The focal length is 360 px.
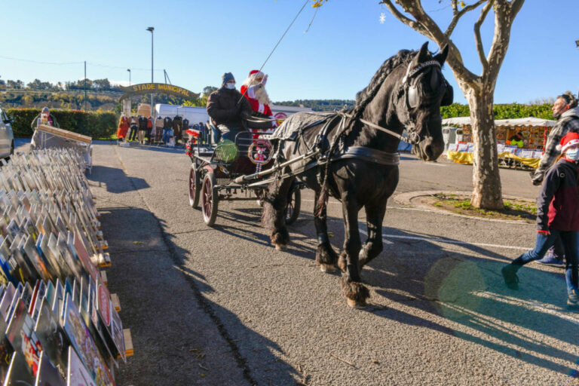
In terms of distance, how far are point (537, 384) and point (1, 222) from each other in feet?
12.6

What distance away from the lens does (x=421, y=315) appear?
349 centimetres

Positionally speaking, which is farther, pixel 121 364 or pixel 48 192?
pixel 48 192

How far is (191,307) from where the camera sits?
134 inches

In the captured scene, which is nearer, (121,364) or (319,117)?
(121,364)

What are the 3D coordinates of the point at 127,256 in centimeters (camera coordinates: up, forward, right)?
(-80, 459, -204)

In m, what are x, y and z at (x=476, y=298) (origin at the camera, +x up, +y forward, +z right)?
(-1.13, 3.90, 2.00)

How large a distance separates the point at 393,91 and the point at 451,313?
2.21 metres

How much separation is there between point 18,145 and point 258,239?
20.3 m

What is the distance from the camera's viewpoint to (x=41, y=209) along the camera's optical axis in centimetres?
309

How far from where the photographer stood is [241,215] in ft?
23.3

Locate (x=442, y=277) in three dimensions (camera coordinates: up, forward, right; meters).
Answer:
(-1.03, 4.45, 1.86)

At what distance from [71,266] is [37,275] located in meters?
0.23

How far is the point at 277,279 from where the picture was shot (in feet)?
13.6

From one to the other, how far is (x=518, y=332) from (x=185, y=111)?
3006 cm

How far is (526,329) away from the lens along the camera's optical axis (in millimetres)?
3322

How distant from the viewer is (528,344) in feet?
10.1

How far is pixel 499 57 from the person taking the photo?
7.95m

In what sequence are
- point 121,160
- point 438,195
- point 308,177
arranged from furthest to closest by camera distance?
point 121,160 → point 438,195 → point 308,177

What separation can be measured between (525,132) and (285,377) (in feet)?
90.2

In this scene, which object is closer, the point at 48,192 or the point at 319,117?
the point at 48,192

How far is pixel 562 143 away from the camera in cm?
390

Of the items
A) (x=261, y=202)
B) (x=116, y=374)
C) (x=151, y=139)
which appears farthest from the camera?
(x=151, y=139)
